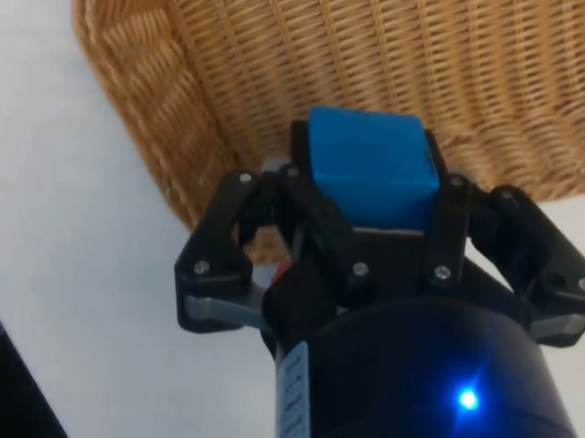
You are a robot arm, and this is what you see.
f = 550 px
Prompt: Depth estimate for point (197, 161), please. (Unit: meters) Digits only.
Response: 0.34

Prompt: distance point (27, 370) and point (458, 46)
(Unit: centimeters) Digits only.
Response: 47

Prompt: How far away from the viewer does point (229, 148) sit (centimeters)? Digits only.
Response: 36

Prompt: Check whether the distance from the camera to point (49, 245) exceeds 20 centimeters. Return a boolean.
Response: true

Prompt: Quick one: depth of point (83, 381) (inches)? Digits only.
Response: 21

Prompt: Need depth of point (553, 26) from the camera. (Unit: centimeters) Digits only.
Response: 31

